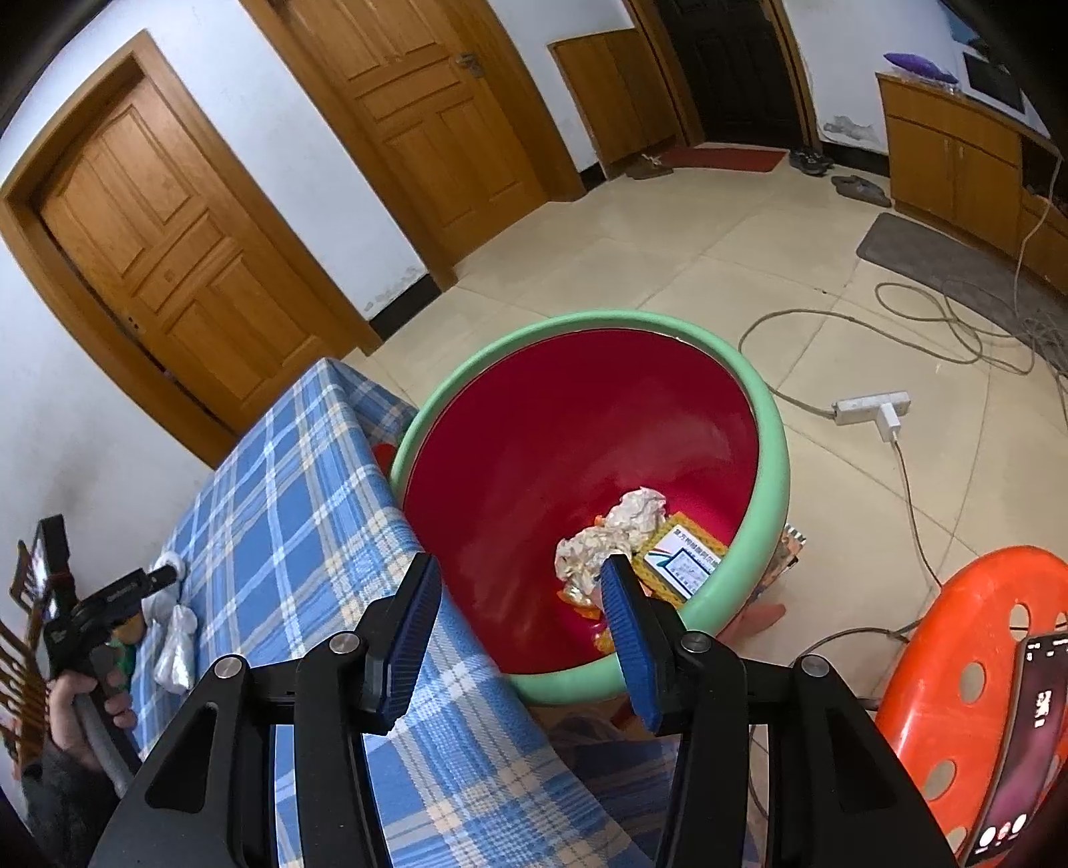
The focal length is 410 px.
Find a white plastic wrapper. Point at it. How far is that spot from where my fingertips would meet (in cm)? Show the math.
Where the fingertips would meet: pixel (528, 570), depth: about 12.9 cm
White plastic wrapper: pixel (635, 517), depth: about 39.4 cm
Forward = object depth - fingertip depth = 39.4 - 12.9 = 26.5 cm
Right of the fingertips: about 10.7 cm
Down from the fingertips: about 2.3 cm
Total distance = sqrt(forward^2 + right^2 + down^2) = sqrt(26.5^2 + 10.7^2 + 2.3^2) = 28.7 cm
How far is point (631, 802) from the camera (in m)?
0.16
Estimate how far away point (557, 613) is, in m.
0.39
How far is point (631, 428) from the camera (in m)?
0.34
